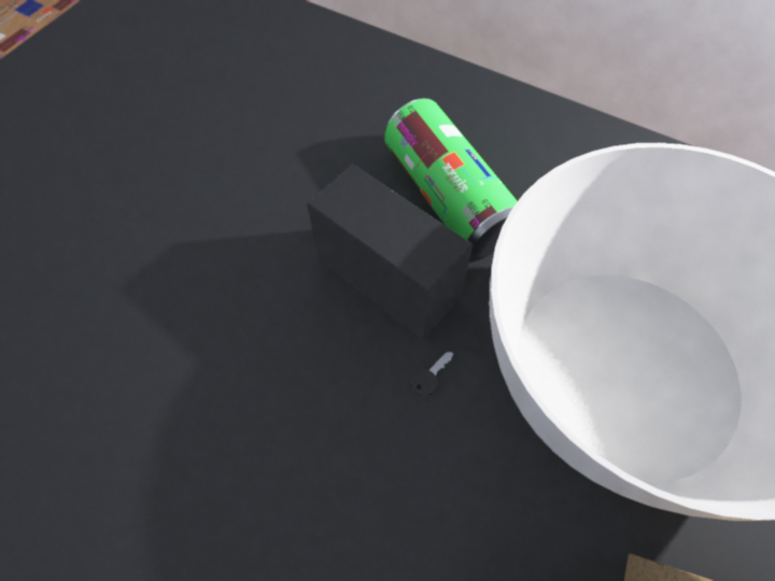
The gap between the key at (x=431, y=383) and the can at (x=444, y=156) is 7.7 cm.
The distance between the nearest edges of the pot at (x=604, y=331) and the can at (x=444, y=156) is 2.6 cm.
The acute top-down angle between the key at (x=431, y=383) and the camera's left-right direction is 56 degrees.
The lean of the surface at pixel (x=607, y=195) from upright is 14 degrees.
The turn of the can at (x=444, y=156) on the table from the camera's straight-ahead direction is 28 degrees.
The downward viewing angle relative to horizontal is 61 degrees.
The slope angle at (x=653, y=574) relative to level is 90 degrees.
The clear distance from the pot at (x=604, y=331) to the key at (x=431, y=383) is 3.8 cm.
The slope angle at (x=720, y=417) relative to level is 0 degrees.
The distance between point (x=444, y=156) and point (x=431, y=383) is 17.0 cm.
